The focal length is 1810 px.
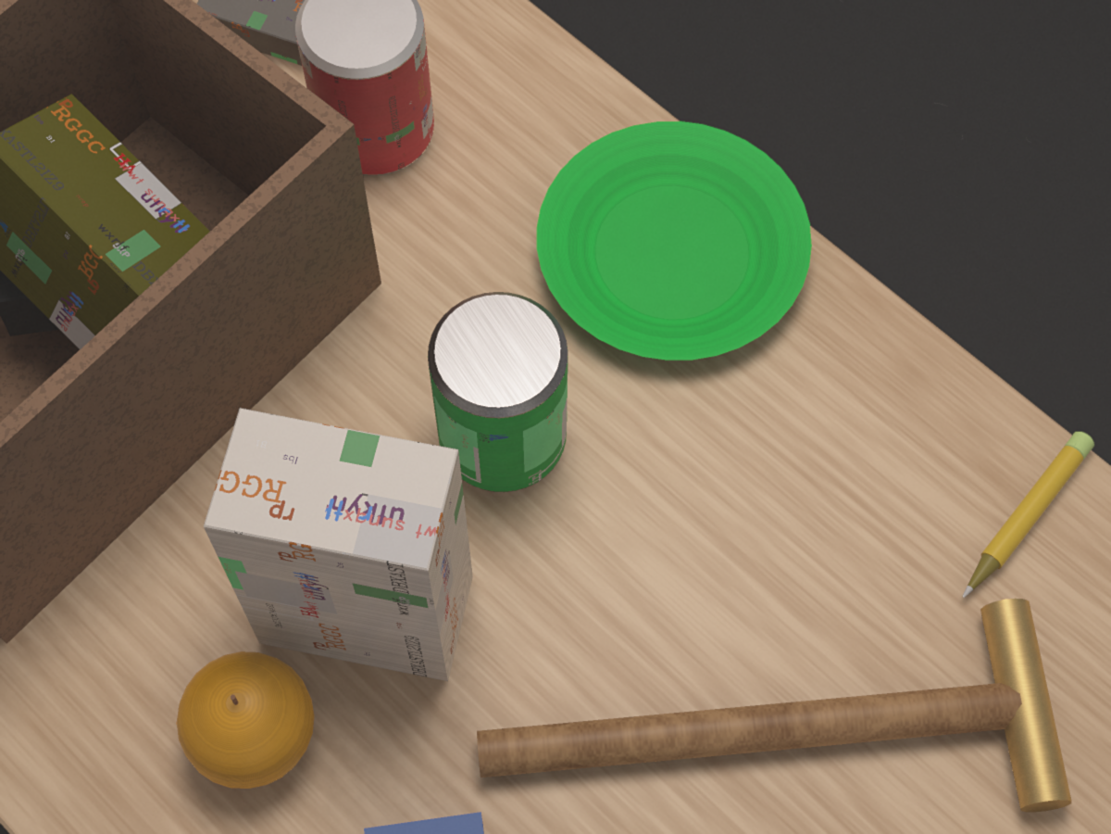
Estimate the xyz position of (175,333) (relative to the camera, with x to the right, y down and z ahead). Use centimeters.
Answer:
(-19.4, -4.3, 92.8)

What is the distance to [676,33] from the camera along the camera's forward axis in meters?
2.189

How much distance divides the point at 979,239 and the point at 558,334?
4.018ft

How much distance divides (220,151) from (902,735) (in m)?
0.522

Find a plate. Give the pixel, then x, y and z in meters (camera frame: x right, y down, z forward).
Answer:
[673,240], at (0.072, -0.107, 1.101)

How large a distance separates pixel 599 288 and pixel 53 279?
0.316 metres

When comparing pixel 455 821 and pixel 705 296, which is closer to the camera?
pixel 455 821

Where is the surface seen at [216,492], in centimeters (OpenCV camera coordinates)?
(-15.8, 3.5, 84.3)

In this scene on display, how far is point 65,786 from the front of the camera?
38.01 inches

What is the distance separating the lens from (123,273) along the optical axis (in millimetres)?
941

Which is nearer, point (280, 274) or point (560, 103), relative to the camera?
point (280, 274)

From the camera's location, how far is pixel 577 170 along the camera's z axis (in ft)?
3.624

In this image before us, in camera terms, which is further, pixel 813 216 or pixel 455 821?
pixel 813 216

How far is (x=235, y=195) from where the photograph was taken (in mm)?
1115

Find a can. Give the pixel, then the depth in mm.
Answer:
[500,389], 942 mm

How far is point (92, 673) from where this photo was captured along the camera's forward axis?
3.253 ft

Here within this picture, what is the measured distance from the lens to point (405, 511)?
33.06 inches

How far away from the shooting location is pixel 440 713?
3.223ft

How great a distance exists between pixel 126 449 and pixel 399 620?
0.182m
